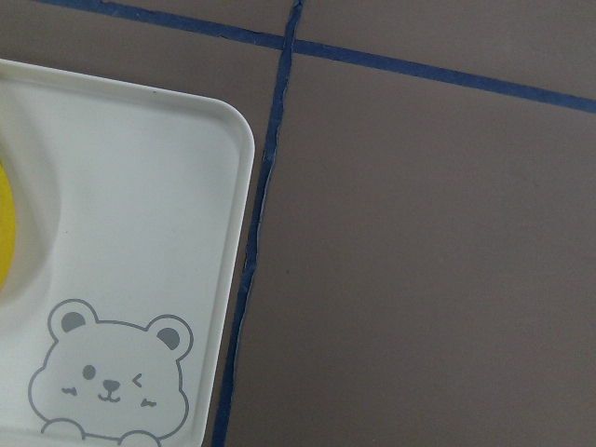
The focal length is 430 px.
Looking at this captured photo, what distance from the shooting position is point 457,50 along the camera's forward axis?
0.321m

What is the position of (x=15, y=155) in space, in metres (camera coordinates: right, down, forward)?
(-0.199, -0.050, 0.303)

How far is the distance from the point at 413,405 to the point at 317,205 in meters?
0.167

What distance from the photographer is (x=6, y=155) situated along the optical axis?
0.303 m

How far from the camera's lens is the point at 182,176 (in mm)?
310

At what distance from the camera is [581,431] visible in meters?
0.333

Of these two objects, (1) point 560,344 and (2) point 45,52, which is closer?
(2) point 45,52

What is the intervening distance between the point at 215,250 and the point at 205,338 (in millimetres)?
64

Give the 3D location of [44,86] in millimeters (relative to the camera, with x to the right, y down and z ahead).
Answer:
(-178, -98, 303)

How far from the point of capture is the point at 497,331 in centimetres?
32.8

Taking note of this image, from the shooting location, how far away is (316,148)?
317 millimetres

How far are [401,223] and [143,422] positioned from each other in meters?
0.237

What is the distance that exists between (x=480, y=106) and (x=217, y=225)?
0.214 meters

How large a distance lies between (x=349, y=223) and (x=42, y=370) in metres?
0.244

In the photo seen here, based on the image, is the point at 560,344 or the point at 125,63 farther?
the point at 560,344

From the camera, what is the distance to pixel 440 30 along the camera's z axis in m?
0.320

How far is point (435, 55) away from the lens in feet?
1.052

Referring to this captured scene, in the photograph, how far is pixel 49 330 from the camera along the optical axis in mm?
307

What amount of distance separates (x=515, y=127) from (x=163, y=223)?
0.886 feet

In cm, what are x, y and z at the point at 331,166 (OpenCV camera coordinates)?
(2.5, -4.4, 31.8)
